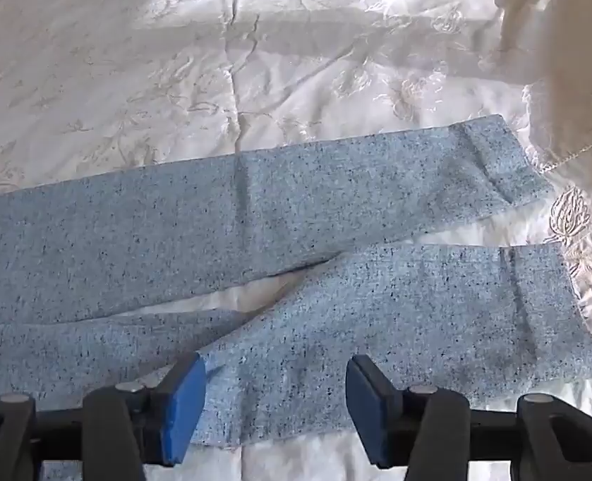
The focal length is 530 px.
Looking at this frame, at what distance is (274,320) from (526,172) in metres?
0.279

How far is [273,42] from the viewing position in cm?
71.3

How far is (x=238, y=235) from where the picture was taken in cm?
49.0

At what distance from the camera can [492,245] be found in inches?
17.05

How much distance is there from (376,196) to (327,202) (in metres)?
0.048

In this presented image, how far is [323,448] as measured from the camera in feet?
1.138

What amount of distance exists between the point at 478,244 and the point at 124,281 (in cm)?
32.5

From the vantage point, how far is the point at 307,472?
338 mm

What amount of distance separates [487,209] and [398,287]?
11.3cm

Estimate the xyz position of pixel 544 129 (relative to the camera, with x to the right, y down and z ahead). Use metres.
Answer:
(0.268, -0.119, 0.515)

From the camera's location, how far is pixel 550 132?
51.0cm

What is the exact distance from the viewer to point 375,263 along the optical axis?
41.0 centimetres

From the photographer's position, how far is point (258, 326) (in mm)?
382

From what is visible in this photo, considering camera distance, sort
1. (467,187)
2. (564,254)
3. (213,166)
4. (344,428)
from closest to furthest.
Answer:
(344,428) < (564,254) < (467,187) < (213,166)

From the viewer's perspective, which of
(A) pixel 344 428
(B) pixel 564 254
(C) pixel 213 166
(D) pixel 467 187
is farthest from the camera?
(C) pixel 213 166

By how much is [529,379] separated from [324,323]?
0.164 meters

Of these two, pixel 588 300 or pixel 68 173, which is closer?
pixel 588 300

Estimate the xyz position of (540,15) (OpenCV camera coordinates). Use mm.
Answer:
(323, -292, 592)

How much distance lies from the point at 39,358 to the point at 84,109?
0.411 metres

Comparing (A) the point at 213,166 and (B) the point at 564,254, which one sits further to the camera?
(A) the point at 213,166

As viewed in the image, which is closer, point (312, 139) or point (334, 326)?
point (334, 326)

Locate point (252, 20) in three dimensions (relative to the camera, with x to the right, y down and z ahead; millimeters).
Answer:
(-66, -347, 777)

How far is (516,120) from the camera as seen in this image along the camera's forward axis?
53.1cm
